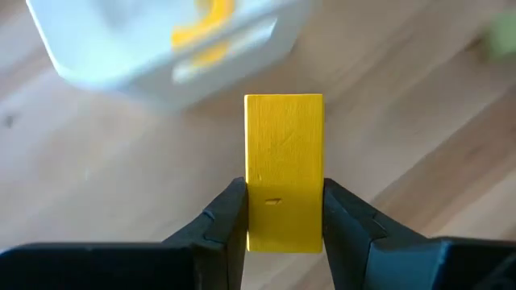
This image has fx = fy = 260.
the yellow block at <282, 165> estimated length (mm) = 58
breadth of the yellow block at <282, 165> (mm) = 28
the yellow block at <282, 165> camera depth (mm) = 94
